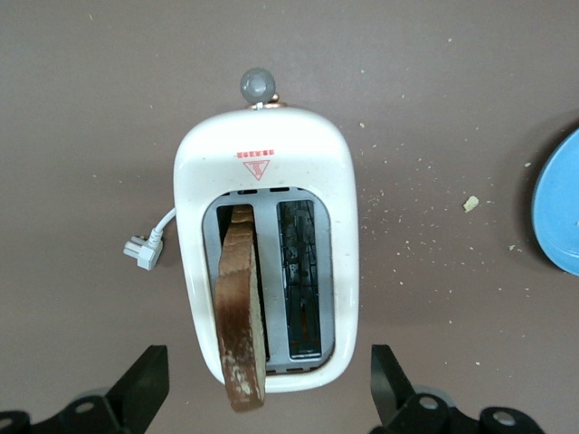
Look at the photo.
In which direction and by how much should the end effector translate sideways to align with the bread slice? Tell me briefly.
1.9 cm left to line up with the bread slice.
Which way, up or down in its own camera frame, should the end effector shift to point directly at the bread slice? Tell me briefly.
Needs to go up.
